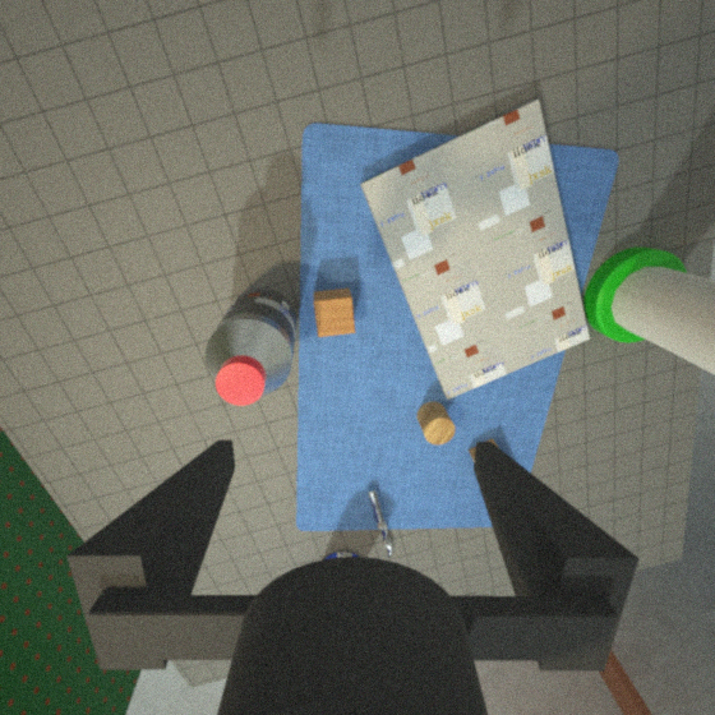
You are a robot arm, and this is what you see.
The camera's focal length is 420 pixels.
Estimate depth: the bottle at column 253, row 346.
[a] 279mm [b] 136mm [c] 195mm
[a] 279mm
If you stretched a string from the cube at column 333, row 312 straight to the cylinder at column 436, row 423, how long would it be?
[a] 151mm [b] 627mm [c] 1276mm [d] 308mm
[a] 151mm
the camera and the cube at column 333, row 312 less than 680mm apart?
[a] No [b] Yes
[b] Yes
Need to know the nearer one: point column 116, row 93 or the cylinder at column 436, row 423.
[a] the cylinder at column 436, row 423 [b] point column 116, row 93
[b] point column 116, row 93
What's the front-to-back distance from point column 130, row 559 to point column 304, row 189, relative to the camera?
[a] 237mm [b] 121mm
[a] 237mm
